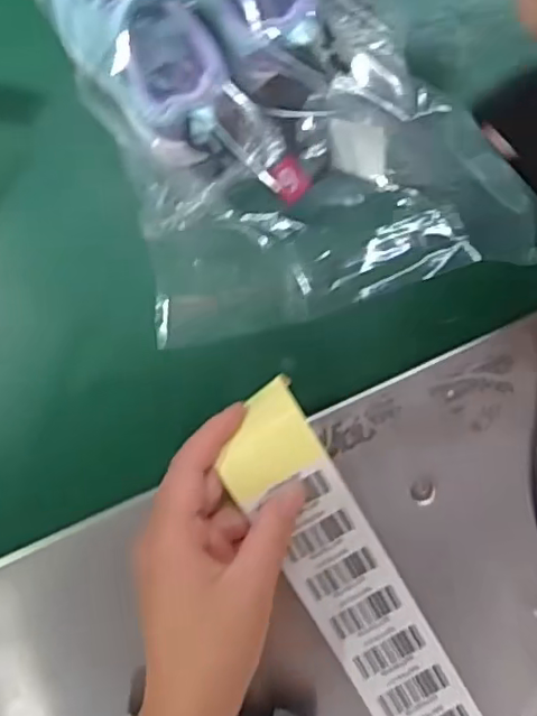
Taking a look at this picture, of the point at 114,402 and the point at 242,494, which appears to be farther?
the point at 114,402

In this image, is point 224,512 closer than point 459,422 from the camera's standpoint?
Yes

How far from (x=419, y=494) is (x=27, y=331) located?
0.846 feet

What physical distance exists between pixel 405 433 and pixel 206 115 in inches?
8.22

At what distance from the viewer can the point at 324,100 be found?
372mm

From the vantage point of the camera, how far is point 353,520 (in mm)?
356

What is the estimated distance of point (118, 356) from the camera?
16.91 inches

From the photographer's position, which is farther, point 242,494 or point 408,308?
point 408,308

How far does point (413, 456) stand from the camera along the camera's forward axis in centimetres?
38.9

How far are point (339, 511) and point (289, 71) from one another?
0.781ft

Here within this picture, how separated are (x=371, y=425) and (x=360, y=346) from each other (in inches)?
1.96

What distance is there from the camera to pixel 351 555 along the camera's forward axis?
360 mm

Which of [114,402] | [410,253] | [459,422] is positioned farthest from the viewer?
[114,402]

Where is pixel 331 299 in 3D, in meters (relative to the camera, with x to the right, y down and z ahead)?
(0.028, -0.026, 0.301)

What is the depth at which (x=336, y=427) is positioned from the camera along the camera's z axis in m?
0.389

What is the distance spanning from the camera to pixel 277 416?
34.8 centimetres

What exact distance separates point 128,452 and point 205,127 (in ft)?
0.654

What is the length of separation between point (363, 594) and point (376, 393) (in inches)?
4.28

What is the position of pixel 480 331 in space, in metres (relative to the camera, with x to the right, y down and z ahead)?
(0.121, -0.015, 0.388)

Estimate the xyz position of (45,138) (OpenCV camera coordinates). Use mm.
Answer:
(-137, -135, 418)

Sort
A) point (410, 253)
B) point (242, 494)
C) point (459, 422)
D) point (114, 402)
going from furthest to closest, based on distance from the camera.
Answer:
point (114, 402) > point (459, 422) > point (242, 494) > point (410, 253)

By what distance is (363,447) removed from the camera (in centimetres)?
38.9

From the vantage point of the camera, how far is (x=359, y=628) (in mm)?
364
